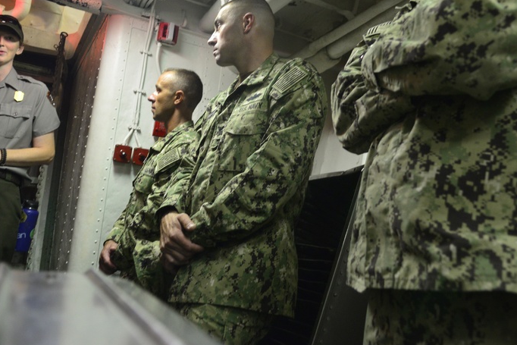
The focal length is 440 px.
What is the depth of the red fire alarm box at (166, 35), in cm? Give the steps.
Edge pixels: (167, 22), (167, 45)
Physical span ≈ 20.2 cm
Span in the image = 45 − 22 = 23 px
Depth = focal length × physical span ÷ span in the image = 440 × 20.2 ÷ 23 = 386.4 cm
